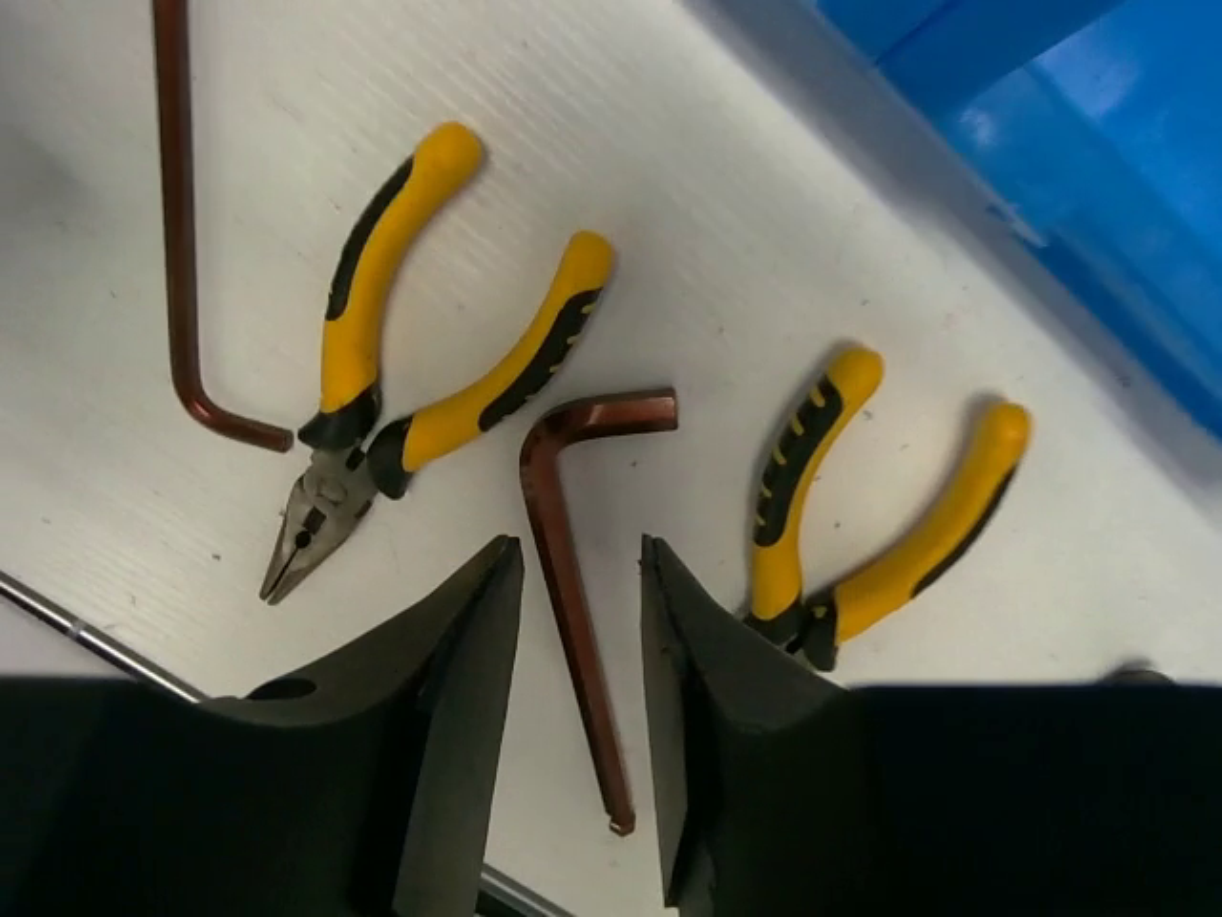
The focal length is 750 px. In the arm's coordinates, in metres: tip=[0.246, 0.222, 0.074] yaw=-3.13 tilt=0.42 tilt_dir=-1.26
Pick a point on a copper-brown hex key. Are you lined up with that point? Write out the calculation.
Copper-brown hex key: at (634, 411)
Where the gripper would land: (616, 435)
Offset right in the image ~ 0.005 m
Offset up in the image ~ 0.007 m
Image right, in the arm's axes = (cos(yaw), sin(yaw)) = (cos(-3.13), sin(-3.13)) = (-1.000, -0.012)
Image up, in the arm's axes = (-sin(yaw), cos(yaw)) = (0.012, -1.000)
Move = offset right * image right + offset up * image up = 0.005 * (-1.000, -0.012) + 0.007 * (0.012, -1.000) = (-0.005, -0.007) m
Target = tip + move = (0.246, 0.222) + (-0.005, -0.007) = (0.241, 0.215) m
Distance to move = sqrt((-0.005)**2 + (-0.007)**2) = 0.009 m
Lined up (within 0.02 m)? 0.009 < 0.02, so yes
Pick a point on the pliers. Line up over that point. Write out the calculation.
Pliers: at (340, 482)
Where the gripper would land: (616, 435)
Offset right in the image ~ -0.078 m
Offset up in the image ~ -0.019 m
Image right, in the arm's axes = (cos(yaw), sin(yaw)) = (cos(-3.13), sin(-3.13)) = (-1.000, -0.012)
Image up, in the arm's axes = (-sin(yaw), cos(yaw)) = (0.012, -1.000)
Move = offset right * image right + offset up * image up = -0.078 * (-1.000, -0.012) + (-0.019) * (0.012, -1.000) = (0.078, 0.020) m
Target = tip + move = (0.246, 0.222) + (0.078, 0.020) = (0.324, 0.242) m
Distance to move = sqrt(0.078**2 + 0.020**2) = 0.081 m
Lined up before the move (within 0.02 m)? 0.081 >= 0.02, so no
